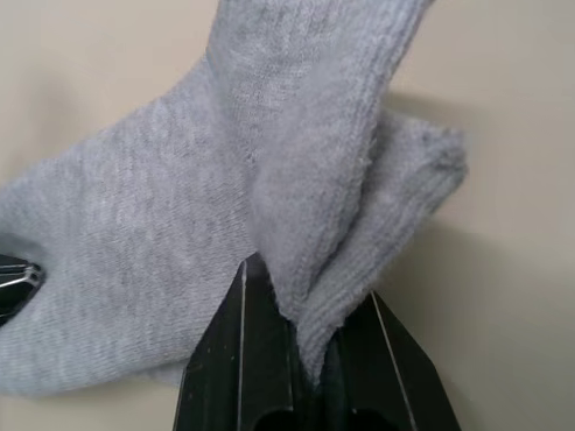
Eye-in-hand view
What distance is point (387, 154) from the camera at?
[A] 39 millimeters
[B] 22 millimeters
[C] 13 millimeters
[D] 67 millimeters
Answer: D
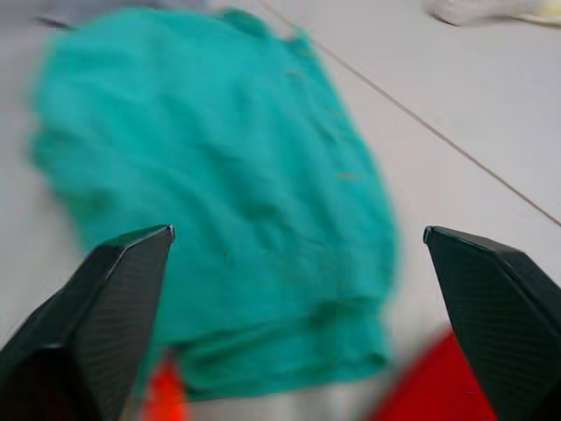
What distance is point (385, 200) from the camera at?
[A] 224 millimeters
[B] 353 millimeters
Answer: A
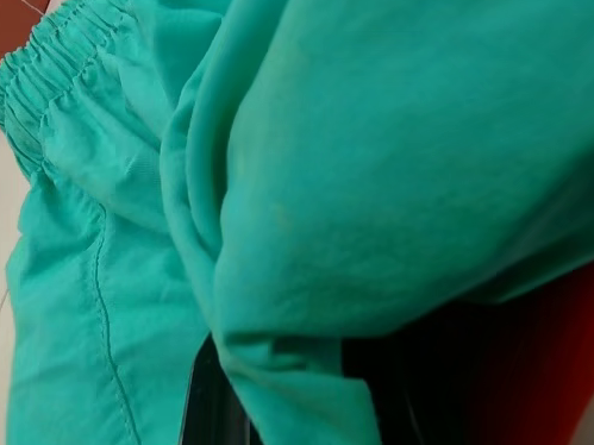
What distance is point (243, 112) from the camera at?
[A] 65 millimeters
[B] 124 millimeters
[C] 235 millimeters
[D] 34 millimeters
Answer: A
